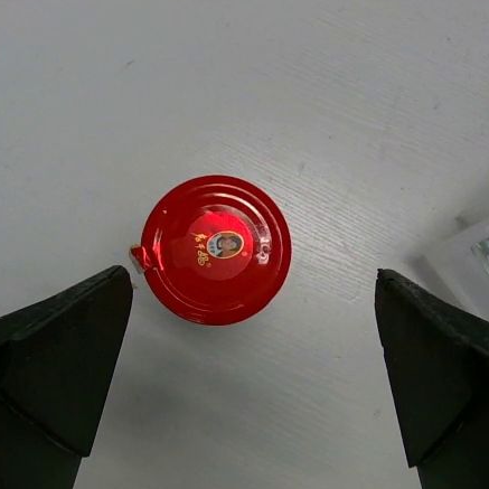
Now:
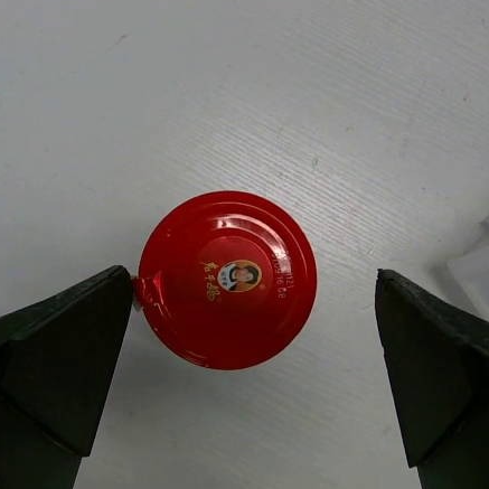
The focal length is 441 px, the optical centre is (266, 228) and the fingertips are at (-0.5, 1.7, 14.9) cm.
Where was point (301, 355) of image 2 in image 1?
[293, 342]
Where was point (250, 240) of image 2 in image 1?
[234, 214]
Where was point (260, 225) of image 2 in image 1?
[242, 202]
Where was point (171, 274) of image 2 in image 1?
[168, 244]
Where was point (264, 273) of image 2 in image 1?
[246, 242]
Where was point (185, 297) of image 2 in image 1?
[179, 263]
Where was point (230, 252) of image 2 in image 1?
[217, 225]
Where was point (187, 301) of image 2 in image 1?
[181, 266]
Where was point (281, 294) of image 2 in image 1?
[260, 260]
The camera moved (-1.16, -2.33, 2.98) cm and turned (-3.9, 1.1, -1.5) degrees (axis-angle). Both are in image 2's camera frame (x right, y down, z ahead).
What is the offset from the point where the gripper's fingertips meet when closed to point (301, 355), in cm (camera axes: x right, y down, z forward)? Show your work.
In image 1: (293, 342)
Lens distortion: small
Corrected for the turn = (293, 342) rotated by (3.9, -1.1, 1.5) degrees = (282, 311)
Disparity in y = 311 - 355 = -44 px
Pixels from centre = 311 - 228 = 83 px
Depth = (focal length * move down - pixels from centre * move ahead) / disparity = (441 * (-2.33) - 83 * 2.98) / (-44) = (-1027.53 - 247.34) / (-44) = -1274.87 / (-44) = 29.0 cm
Right of the camera = (x - centre x) * depth / focal length = (301 - 266) * 29.0 / 441 = 2.3 cm
Down from the camera = (y - centre y) * depth / focal length = (355 - 228) * 29.0 / 441 = 8.4 cm
From the fingertips = (right, down, depth) - fingertips = (2.3, 8.4, 29.0) - (-0.5, 1.7, 14.9) = (2.8, 6.7, 14.1) cm
Between the fingers? no
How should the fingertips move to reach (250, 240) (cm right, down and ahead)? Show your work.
In image 1: (234, 214)
Lens distortion: small
Corrected for the turn = (234, 214) rotated by (3.9, -1.1, 1.5) degrees = (226, 183)
Disparity in y = 183 - 240 = -57 px
Pixels from centre = 183 - 228 = -45 px
Depth = (focal length * move down - pixels from centre * move ahead) / disparity = (441 * (-2.33) - (-45) * 2.98) / (-57) = (-1027.53 - (-134.1)) / (-57) = -893.43 / (-57) = 15.7 cm
Right of the camera = (x - centre x) * depth / focal length = (250 - 266) * 15.7 / 441 = -0.6 cm
Down from the camera = (y - centre y) * depth / focal length = (240 - 228) * 15.7 / 441 = 0.4 cm
From the fingertips = (right, down, depth) - fingertips = (-0.6, 0.4, 15.7) - (-0.5, 1.7, 14.9) = (-0.1, -1.3, 0.8) cm
Between the fingers? maybe
